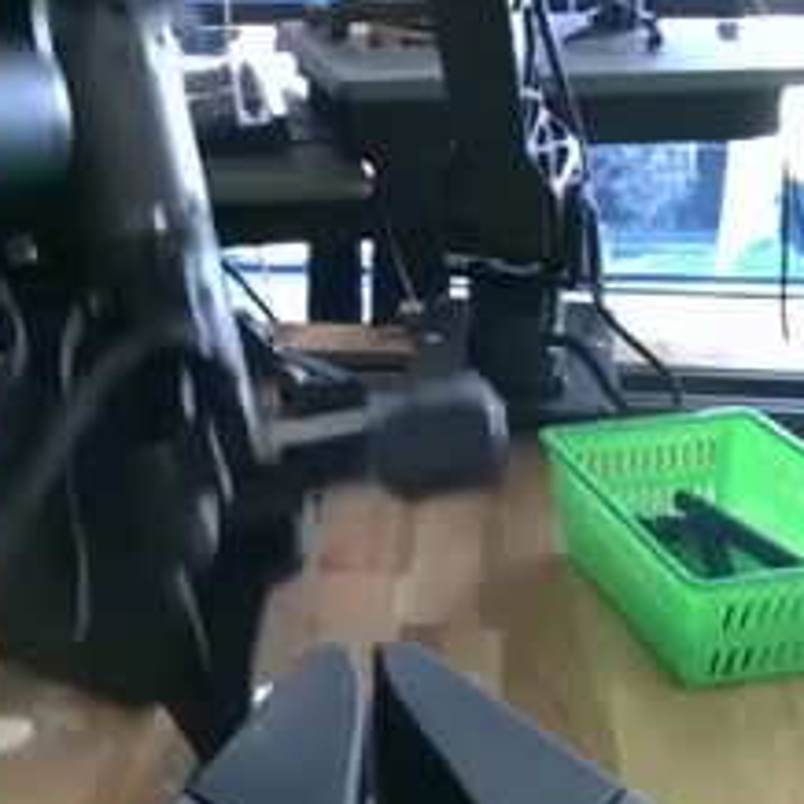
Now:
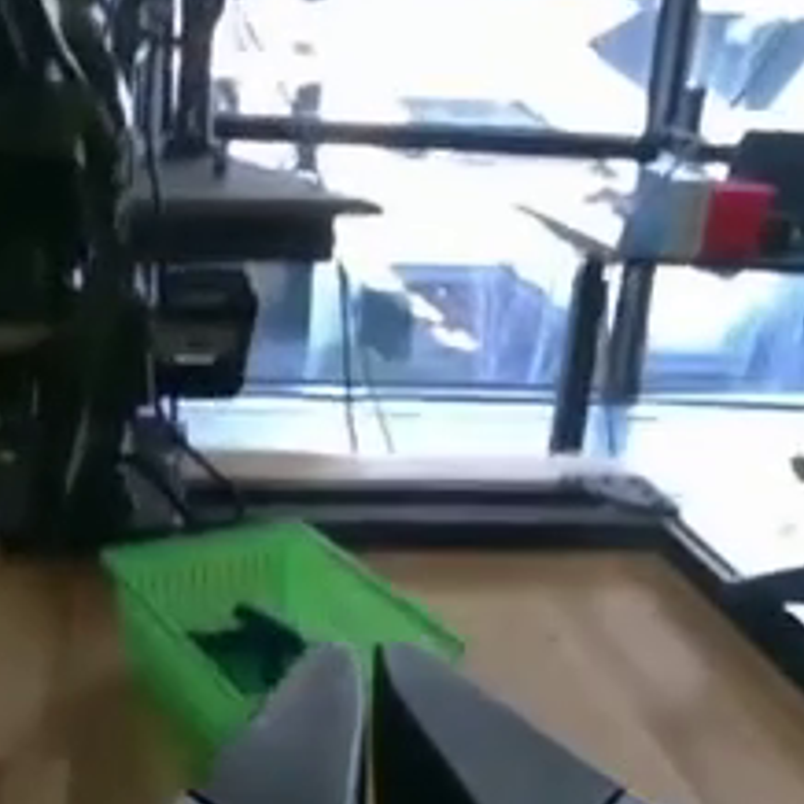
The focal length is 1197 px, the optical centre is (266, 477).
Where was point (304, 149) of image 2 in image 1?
[746, 22]
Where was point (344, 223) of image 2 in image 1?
[793, 96]
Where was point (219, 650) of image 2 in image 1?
[663, 536]
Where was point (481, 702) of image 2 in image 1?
on the gripper
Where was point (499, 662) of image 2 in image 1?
out of view
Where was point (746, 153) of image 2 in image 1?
out of view
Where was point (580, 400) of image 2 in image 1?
out of view
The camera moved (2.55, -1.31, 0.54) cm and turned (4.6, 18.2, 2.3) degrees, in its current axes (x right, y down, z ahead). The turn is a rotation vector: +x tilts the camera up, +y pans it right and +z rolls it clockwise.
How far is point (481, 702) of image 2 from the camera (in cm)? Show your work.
In image 1: it moves with the camera, so can't triangulate
Depth ~ 8.9 cm
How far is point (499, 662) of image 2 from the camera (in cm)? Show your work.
In image 1: out of view, so can't triangulate
Depth ~ 61.5 cm
